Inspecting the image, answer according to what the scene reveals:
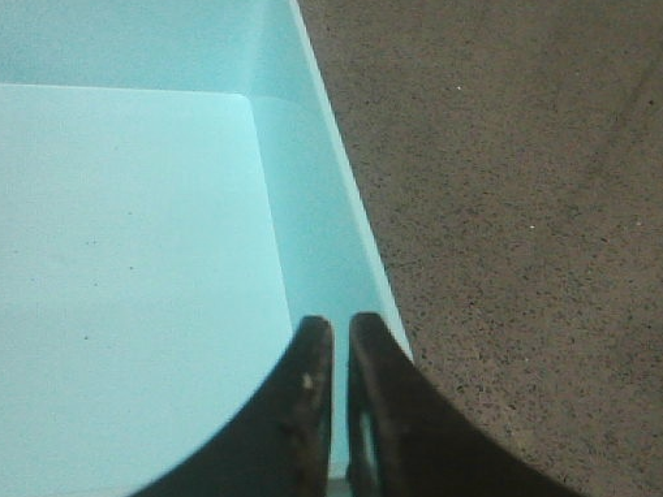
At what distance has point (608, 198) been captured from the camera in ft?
1.455

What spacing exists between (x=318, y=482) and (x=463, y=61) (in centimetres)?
52.0

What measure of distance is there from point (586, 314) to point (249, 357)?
0.192 m

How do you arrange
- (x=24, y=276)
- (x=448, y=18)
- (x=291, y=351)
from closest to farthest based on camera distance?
(x=291, y=351) → (x=24, y=276) → (x=448, y=18)

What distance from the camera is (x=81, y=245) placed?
328 millimetres

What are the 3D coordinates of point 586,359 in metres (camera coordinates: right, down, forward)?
(0.134, 0.058, 0.342)

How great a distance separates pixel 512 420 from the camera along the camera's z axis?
0.309 m

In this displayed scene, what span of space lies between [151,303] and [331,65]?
265 mm

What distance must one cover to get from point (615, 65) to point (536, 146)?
184 millimetres

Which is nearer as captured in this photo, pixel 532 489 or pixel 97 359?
pixel 532 489

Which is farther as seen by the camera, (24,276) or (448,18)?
(448,18)

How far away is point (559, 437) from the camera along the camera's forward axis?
30.7cm

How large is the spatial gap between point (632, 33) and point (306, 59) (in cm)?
48.9

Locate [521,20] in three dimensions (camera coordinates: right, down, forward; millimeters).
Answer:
(186, -223, 616)

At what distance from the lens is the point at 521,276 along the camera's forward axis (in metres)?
0.375

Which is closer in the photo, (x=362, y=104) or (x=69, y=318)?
(x=69, y=318)

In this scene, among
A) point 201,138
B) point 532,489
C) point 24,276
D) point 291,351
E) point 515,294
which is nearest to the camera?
point 532,489

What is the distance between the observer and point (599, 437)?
0.312 m

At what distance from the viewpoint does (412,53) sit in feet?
1.749

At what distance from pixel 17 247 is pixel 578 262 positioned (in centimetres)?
31.4

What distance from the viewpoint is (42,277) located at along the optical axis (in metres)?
0.311

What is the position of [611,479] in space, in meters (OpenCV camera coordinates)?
(0.126, 0.104, 0.298)

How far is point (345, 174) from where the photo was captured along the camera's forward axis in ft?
0.797
